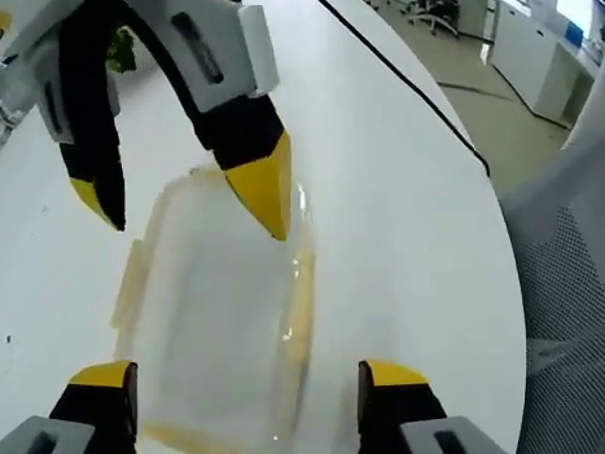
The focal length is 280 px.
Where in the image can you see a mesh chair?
[578, 311]

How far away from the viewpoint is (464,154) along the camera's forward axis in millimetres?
275

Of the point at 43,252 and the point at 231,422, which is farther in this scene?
the point at 43,252

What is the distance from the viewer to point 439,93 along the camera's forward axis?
0.335m

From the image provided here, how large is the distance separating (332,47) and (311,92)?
0.168 meters

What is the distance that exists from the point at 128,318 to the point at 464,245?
315 mm

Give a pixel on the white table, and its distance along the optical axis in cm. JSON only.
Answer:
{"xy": [410, 246], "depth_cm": 22.6}

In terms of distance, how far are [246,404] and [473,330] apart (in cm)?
18.9

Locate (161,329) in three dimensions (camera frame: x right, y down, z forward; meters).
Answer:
(-0.117, 0.087, 0.199)

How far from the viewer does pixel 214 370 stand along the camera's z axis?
183mm

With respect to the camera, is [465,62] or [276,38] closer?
[276,38]

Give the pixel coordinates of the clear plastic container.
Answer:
(222, 317)

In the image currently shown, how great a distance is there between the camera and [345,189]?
0.848ft

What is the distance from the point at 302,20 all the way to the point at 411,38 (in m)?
2.256

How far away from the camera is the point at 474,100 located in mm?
1522

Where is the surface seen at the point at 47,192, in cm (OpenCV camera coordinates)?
(-41.6, -6.4, 30.5)

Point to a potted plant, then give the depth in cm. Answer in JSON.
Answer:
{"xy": [121, 48], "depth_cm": 36.3}

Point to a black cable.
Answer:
(368, 44)

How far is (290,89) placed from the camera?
0.350 metres

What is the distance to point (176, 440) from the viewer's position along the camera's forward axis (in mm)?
151

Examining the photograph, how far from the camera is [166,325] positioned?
0.201 metres

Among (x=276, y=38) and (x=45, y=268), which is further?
(x=276, y=38)
